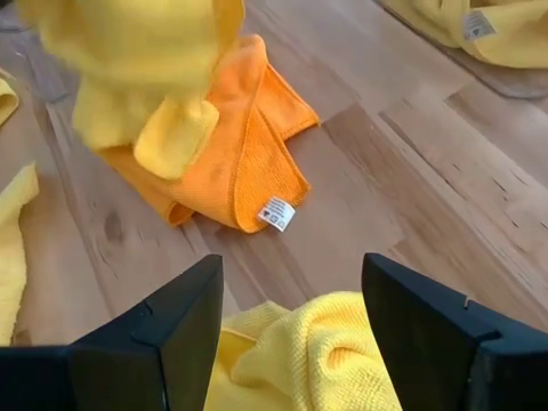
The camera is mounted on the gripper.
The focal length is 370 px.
Is the pointing axis of your fingers within 20 millimetres of the orange towel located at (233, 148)? No
In the approach direction, what's the distance between the fingertips and the orange towel? A rough figure will do. Spell it out. One hundred ninety-five millimetres
